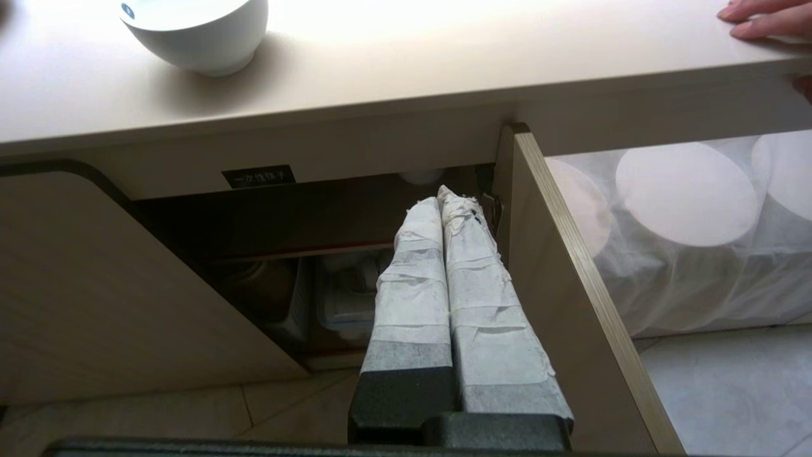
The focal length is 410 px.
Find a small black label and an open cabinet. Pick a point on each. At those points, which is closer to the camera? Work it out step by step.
Small black label: pixel (259, 176), depth ≈ 39.0 cm
Open cabinet: pixel (266, 235), depth ≈ 73.8 cm
Comparison: 39.0 < 73.8
Closer to the camera: small black label
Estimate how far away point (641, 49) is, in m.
0.331
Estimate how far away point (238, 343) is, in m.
0.759
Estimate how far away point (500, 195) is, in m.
0.405
